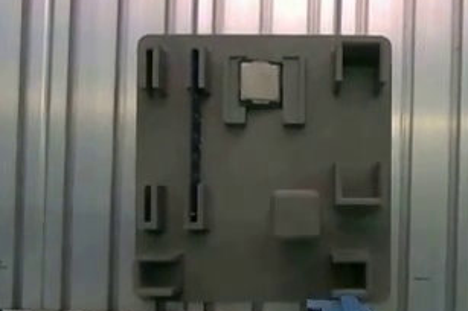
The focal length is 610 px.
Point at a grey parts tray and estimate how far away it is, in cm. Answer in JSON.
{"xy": [262, 174], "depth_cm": 49.1}
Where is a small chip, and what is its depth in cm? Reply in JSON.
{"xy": [259, 83], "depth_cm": 48.3}
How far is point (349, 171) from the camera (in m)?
0.489
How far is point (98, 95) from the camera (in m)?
0.500
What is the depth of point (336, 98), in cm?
49.2
